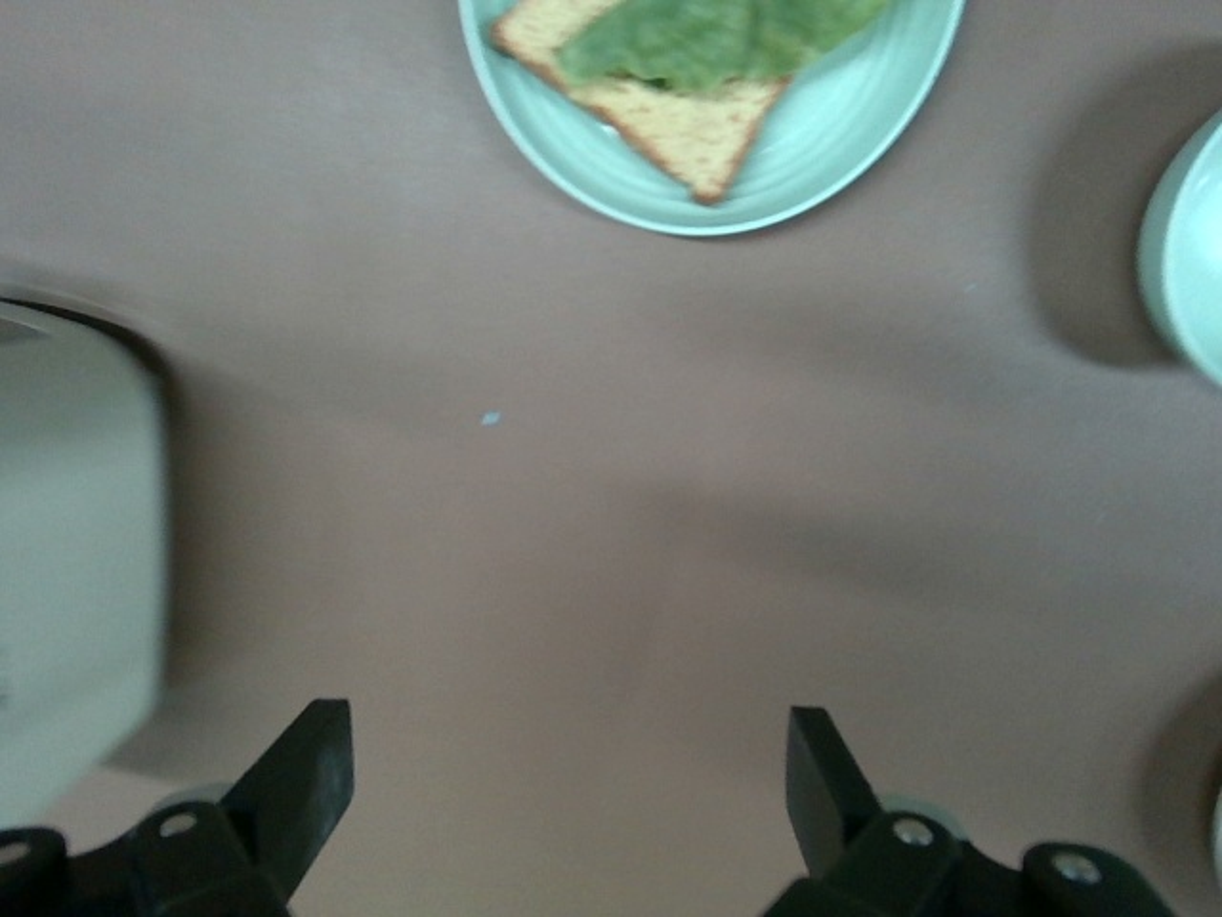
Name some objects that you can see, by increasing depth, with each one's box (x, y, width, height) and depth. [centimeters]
1. green lettuce leaf: [558, 0, 332, 92]; 28.6 cm
2. bread slice: [491, 0, 299, 204]; 30.8 cm
3. turquoise plate: [460, 0, 506, 235]; 31.2 cm

